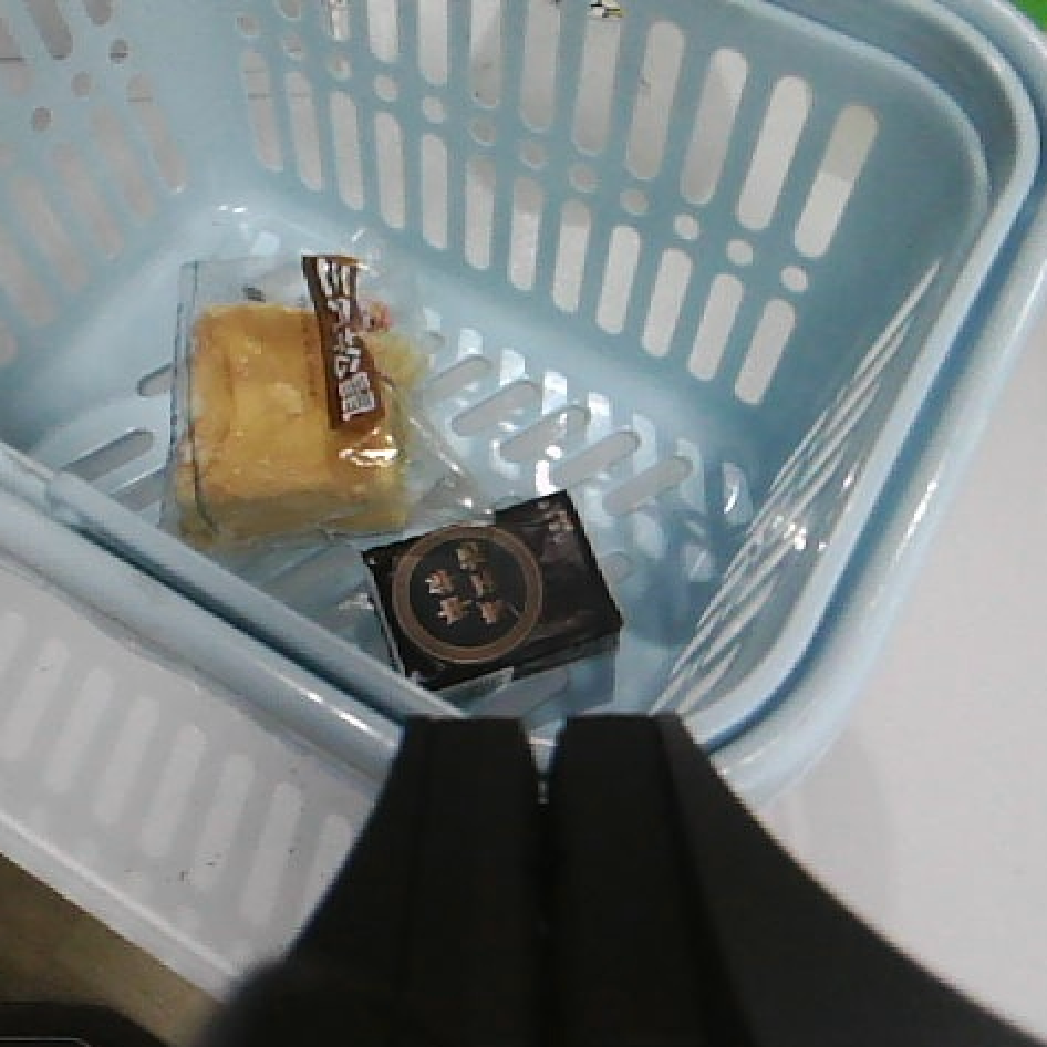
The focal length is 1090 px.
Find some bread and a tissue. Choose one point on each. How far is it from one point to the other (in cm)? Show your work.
Bread: at (284, 423), depth ~ 35.7 cm
Tissue: at (492, 594), depth ~ 35.2 cm
Offset across the image ~ 8.8 cm
Depth offset = 35.7 - 35.2 = 0.5 cm
Total distance = sqrt(offset across the image**2 + depth offset**2) = sqrt(8.8**2 + 0.5**2) = 8.8 cm
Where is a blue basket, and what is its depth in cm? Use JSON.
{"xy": [930, 534], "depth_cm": 19.9}
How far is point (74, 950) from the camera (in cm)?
88.8
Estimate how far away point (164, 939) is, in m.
0.338
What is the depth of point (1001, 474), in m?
0.418
